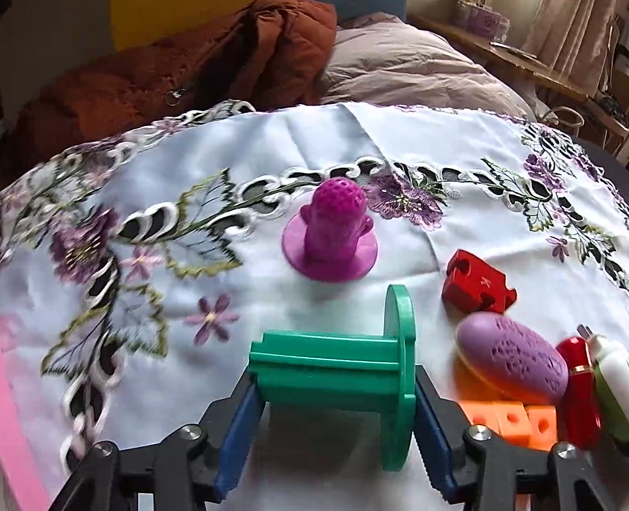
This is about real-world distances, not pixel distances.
Euclidean distance the spot at (565, 412) to the spot at (536, 348) - 49 millimeters
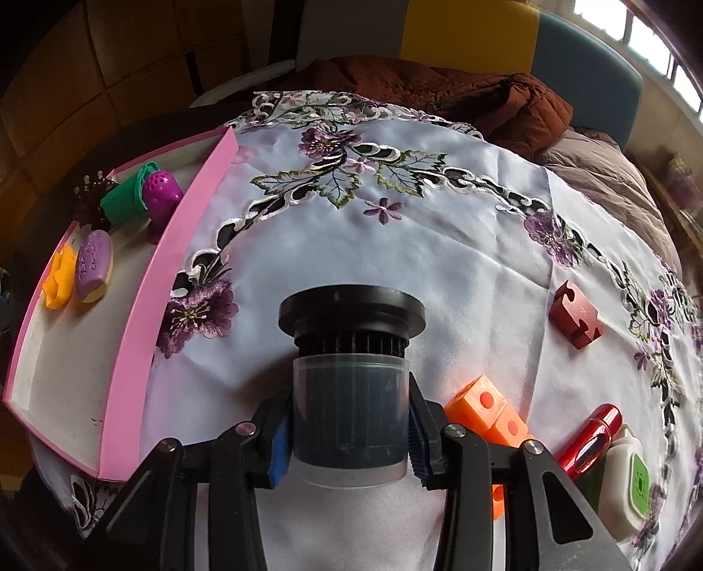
Euclidean distance the spot at (297, 262) to the spot at (520, 175) - 252 millimeters
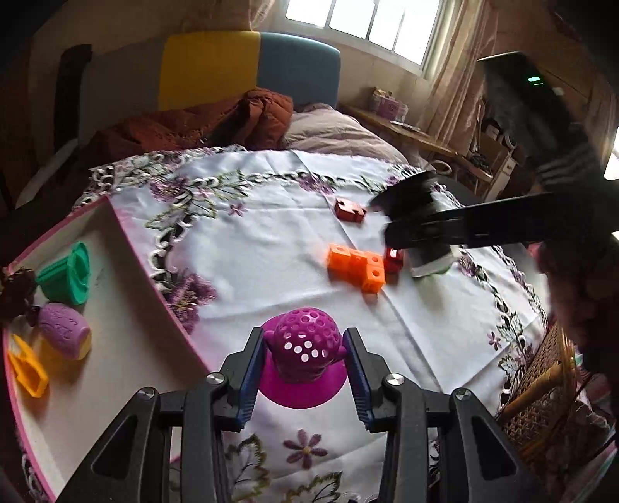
Euclidean distance the spot at (180, 279) to the spot at (292, 367) - 157 millimeters
